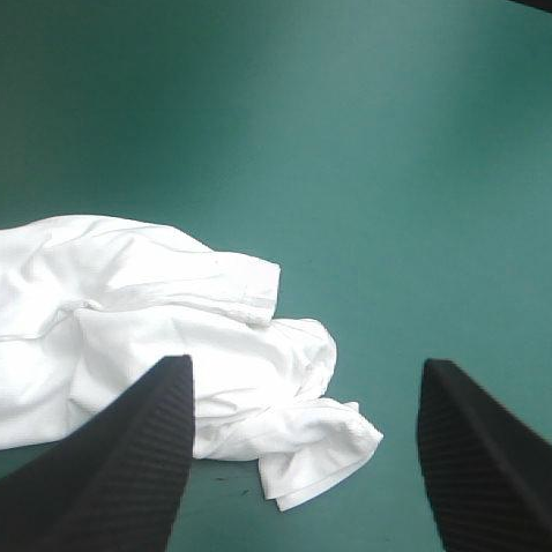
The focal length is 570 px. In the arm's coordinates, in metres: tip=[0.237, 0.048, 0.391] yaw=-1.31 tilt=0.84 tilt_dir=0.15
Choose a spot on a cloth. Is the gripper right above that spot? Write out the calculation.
Cloth: pixel (57, 308)
Where the gripper would land: (244, 495)
Error right in the picture ≈ -0.146 m
Error up in the picture ≈ 0.124 m
Picture right, in the arm's axes = (cos(yaw), sin(yaw)) = (cos(-1.31), sin(-1.31)) = (0.258, -0.966)
Picture up, in the arm's axes = (-sin(yaw), cos(yaw)) = (0.966, 0.258)
Move = error right × picture right + error up × picture up = -0.146 × (0.258, -0.966) + 0.124 × (0.966, 0.258) = (0.082, 0.173) m
Goal = tip + move = (0.237, 0.048) + (0.082, 0.173) = (0.319, 0.221) m
Length of the move = √(0.082² + 0.173²) = 0.191 m
Lined up (within 0.02 m)? 0.191 ≥ 0.02, so no
